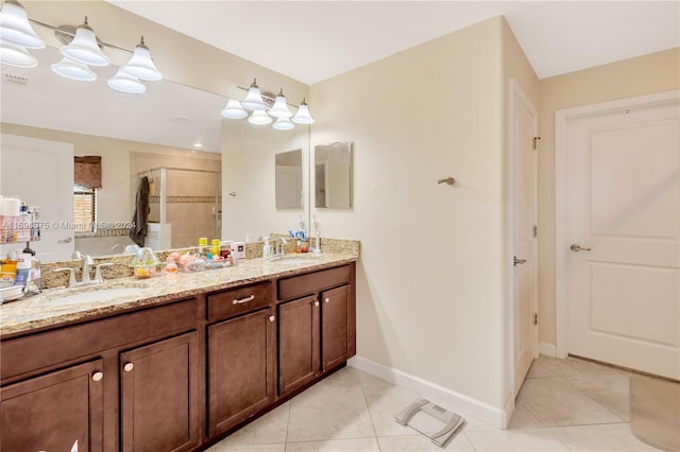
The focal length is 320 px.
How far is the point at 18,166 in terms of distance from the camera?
1.52m

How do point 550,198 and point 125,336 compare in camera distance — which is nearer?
point 125,336

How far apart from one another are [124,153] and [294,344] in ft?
5.06

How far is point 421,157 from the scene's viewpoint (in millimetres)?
2160

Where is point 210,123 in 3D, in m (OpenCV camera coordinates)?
(-0.92, -0.73, 2.26)

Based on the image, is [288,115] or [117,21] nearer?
[117,21]

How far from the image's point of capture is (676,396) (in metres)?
2.08

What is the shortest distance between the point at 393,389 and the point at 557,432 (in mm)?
958

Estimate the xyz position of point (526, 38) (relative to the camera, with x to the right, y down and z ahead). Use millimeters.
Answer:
(1214, -1221, 2070)

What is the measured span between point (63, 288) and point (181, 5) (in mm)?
1602

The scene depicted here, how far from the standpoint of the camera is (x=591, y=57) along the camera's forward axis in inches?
92.4

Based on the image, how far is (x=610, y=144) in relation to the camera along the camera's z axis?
2.47 m

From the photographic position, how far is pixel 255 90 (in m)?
2.29

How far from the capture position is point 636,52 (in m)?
2.26

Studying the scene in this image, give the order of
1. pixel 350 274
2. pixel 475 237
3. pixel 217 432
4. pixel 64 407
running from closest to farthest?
pixel 64 407 → pixel 217 432 → pixel 475 237 → pixel 350 274

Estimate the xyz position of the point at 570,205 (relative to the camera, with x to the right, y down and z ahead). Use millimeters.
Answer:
(1909, -172, 2639)

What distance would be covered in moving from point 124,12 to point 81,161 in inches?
34.2

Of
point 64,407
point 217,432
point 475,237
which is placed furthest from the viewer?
point 475,237

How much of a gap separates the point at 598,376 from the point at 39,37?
4009mm

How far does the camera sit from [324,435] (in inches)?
69.8

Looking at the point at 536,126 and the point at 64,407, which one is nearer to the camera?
the point at 64,407

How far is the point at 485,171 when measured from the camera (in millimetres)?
1887

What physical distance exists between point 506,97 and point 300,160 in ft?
5.44
